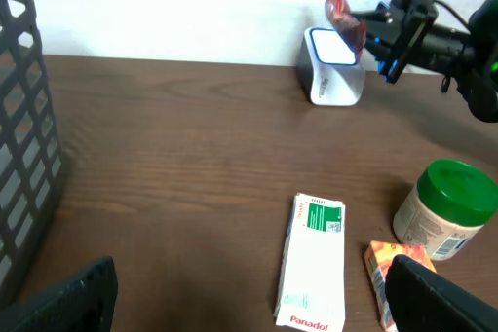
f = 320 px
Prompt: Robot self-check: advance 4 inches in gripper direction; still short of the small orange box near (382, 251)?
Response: yes

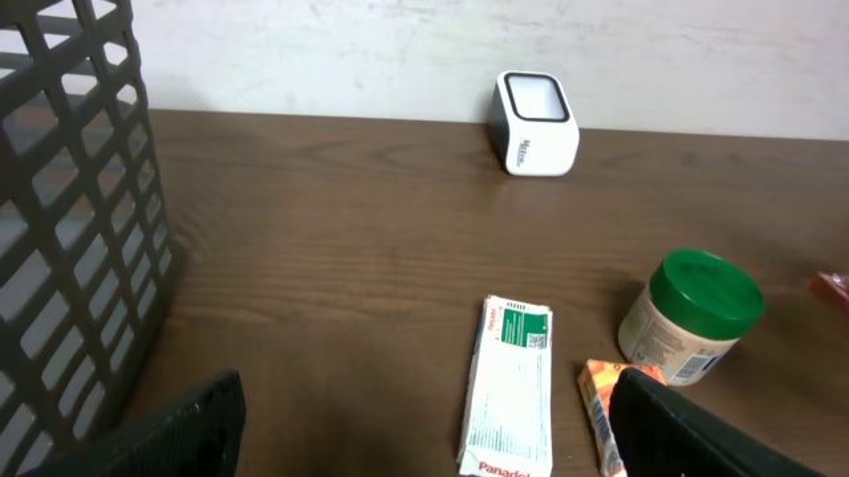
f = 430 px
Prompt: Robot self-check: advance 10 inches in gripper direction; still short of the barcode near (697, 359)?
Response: no

